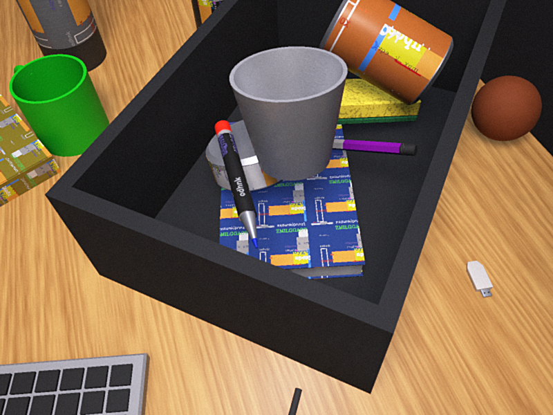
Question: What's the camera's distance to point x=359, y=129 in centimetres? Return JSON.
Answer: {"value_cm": 54.6}

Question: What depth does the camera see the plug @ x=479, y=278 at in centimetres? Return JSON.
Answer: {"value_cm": 42.8}

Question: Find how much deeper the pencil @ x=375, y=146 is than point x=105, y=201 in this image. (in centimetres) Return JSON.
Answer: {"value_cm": 10.2}

